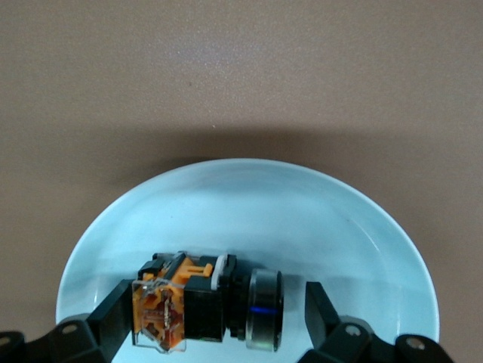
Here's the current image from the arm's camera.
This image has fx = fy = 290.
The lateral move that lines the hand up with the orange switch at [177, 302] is 1.8cm left.
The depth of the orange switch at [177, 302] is 12.5cm.
